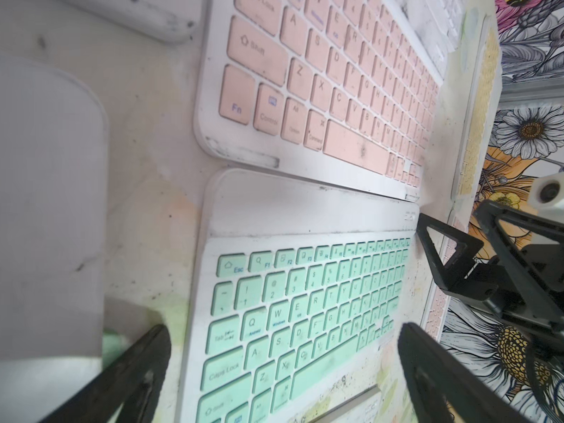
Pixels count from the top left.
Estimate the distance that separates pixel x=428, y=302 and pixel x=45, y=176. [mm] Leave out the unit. 447
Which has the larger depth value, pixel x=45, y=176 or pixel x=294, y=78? pixel x=294, y=78
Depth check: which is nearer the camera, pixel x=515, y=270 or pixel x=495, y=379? pixel x=515, y=270
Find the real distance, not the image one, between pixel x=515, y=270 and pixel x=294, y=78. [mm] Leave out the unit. 202
